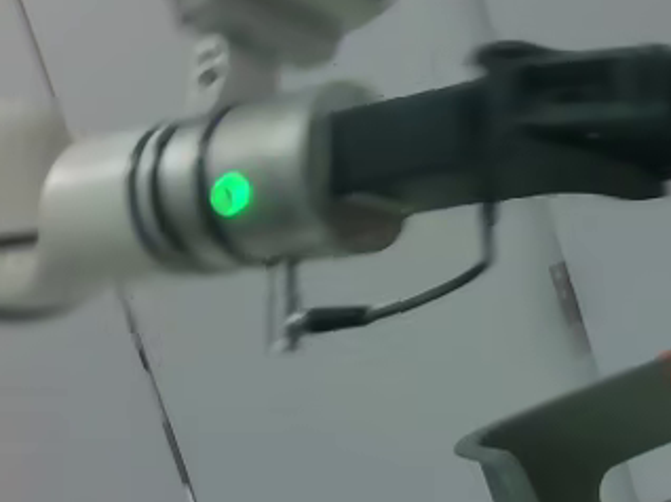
The distance between the lens and point x=427, y=456 is 899 millimeters.
The camera is separated from point x=220, y=443 by 878 millimeters.
In the real scene, point x=70, y=334 and point x=250, y=477 are separated by 155 millimeters, point to point.
The range from the camera to point x=414, y=395 is 900 millimeters.
From where the picture was taken, point x=144, y=26 is about 887 millimeters away.
As the crow flies, point x=220, y=443 to point x=427, y=456 is 146 millimeters.
